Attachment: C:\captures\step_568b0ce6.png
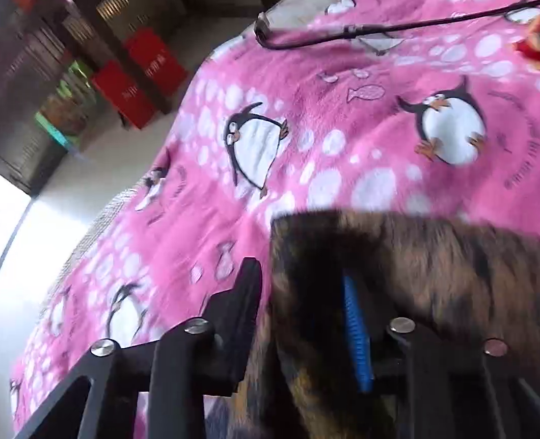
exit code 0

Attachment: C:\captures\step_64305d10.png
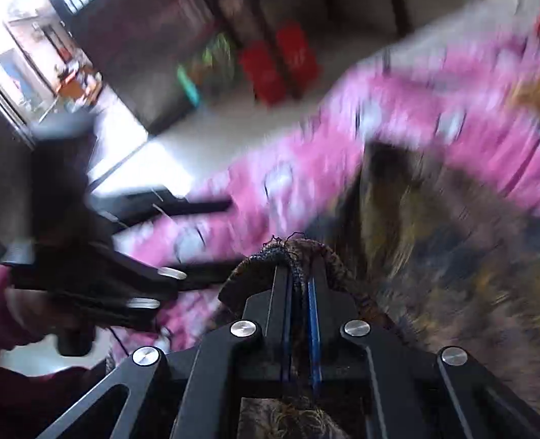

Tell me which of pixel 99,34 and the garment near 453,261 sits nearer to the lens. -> the garment near 453,261
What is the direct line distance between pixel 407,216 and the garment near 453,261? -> 5.4 centimetres
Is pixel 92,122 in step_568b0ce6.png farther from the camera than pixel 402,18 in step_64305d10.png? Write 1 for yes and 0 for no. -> 1
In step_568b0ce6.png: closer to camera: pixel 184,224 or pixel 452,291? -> pixel 452,291
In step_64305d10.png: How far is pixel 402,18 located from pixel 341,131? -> 153.9 centimetres
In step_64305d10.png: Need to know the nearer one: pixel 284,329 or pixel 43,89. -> pixel 284,329
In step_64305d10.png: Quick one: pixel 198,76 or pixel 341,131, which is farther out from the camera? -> pixel 198,76
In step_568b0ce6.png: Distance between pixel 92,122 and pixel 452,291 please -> 202.4 centimetres
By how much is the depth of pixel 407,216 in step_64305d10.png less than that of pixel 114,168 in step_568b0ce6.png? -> 106.4 centimetres
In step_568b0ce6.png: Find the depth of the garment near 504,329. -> 7.4 centimetres
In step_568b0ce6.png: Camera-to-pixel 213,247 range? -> 17.2 centimetres
